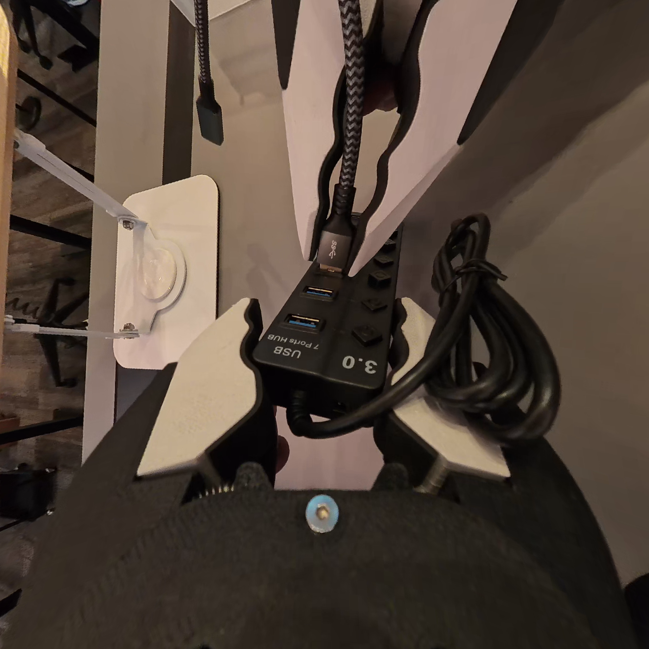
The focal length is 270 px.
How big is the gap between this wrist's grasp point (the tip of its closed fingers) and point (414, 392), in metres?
0.076

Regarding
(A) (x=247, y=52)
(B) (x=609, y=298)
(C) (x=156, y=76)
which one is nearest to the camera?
(B) (x=609, y=298)

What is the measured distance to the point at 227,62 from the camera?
316 millimetres

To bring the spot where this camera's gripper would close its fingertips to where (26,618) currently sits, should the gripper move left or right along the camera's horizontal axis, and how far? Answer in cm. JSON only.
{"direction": "left", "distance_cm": 4.5}

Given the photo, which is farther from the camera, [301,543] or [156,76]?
[156,76]

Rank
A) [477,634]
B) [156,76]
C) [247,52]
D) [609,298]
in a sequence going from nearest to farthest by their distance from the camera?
[477,634]
[609,298]
[247,52]
[156,76]

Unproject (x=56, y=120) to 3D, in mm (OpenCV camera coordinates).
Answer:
(-1878, -1429, 1911)

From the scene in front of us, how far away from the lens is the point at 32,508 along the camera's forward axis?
5.170 feet

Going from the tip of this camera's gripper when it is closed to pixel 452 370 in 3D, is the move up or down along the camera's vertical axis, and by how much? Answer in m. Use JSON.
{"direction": "down", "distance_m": 0.025}

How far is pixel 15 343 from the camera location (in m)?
1.926

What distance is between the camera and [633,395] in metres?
0.177

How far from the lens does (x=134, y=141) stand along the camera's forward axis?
368 millimetres

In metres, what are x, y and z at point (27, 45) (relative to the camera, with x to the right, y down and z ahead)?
(-2.258, -2.124, 2.073)

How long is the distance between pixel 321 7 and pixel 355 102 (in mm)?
28

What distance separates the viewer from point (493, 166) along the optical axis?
0.213 metres

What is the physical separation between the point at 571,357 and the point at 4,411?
3042 millimetres

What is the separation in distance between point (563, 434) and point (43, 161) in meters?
0.459

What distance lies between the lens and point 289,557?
4.4 cm

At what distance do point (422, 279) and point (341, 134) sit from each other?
5.79 inches

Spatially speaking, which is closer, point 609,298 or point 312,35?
point 312,35

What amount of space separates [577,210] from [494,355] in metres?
0.203

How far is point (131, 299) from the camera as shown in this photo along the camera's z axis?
13.60 inches

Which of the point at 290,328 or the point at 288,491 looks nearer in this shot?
the point at 288,491

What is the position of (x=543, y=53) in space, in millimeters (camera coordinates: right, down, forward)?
(165, -204, 205)

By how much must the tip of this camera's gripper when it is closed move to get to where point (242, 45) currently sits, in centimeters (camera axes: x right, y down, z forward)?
(-9.3, -30.7, 16.7)

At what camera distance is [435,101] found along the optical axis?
0.313ft

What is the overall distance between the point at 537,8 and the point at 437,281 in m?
0.086
